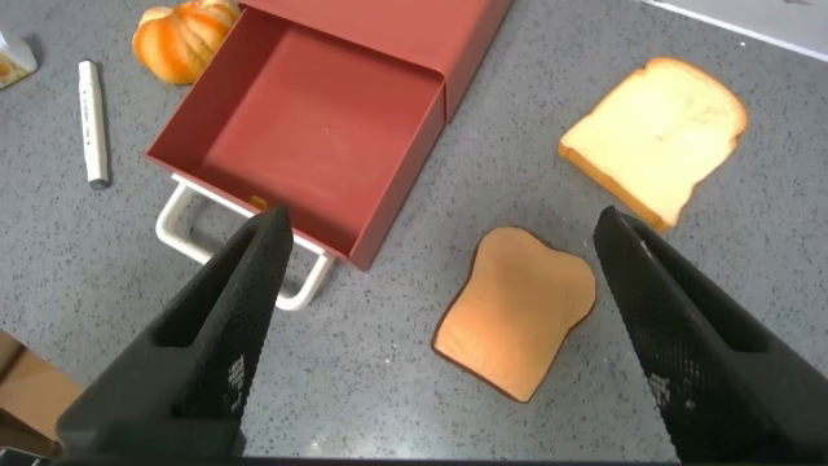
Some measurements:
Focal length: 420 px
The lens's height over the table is 34.3 centimeters.
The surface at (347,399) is 0.0 centimeters above the table.
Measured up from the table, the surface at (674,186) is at 2.1 centimeters.
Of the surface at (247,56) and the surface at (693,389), the surface at (693,389) is higher.
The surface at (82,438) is 28.3 centimeters above the table.
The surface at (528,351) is 2.1 centimeters above the table.
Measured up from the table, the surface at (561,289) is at 2.2 centimeters.
